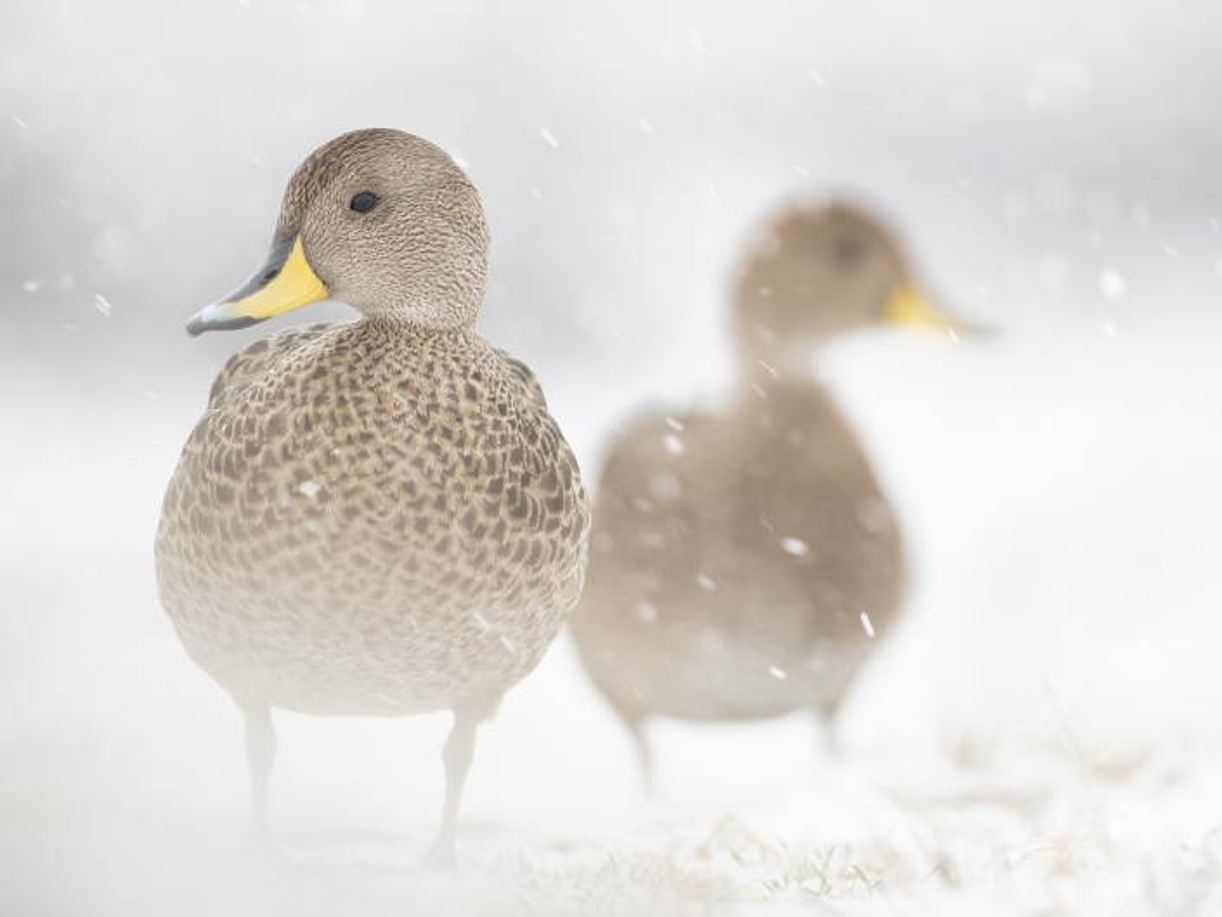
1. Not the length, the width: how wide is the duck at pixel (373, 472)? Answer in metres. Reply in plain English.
Looks like 0.124m.
